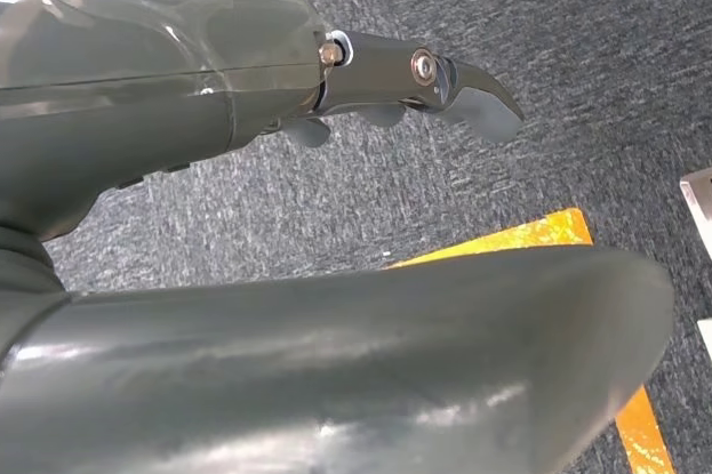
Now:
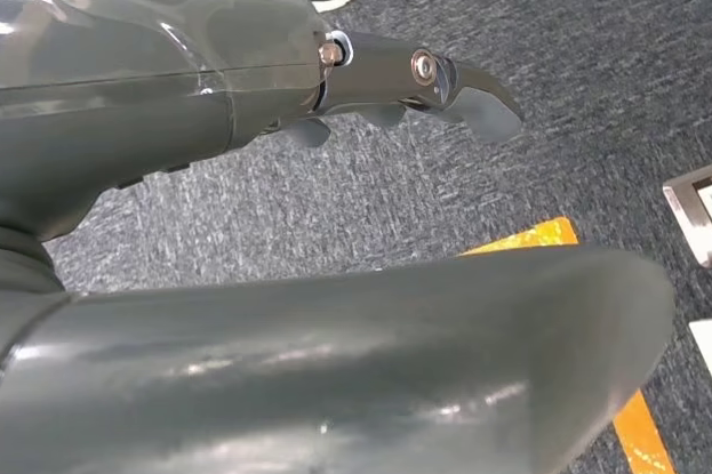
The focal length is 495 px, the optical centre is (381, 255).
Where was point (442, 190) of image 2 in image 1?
[454, 175]
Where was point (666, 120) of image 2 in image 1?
[688, 112]
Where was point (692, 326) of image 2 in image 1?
[700, 324]
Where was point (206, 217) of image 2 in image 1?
[216, 193]
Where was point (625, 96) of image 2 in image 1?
[647, 86]
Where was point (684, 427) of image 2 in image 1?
[685, 424]
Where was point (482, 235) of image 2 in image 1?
[493, 223]
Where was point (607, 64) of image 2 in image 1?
[630, 52]
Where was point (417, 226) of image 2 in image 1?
[427, 211]
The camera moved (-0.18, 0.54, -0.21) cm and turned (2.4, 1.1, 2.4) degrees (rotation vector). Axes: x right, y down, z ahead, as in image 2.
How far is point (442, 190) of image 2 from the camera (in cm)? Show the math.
Match in image 1: (454, 175)
Lens distortion: small
Corrected for the turn = (454, 175) rotated by (-2.4, -1.1, -2.4) degrees = (441, 194)
Disparity in y = 194 − 190 = 4 px, too small to triangulate
Estimated depth ≈ 67.2 cm
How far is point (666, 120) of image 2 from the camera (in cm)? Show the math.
Match in image 1: (688, 112)
Lens distortion: small
Corrected for the turn = (688, 112) rotated by (-2.4, -1.1, -2.4) degrees = (666, 124)
Disparity in y = 124 − 120 = 4 px, too small to triangulate
Estimated depth ≈ 61.4 cm
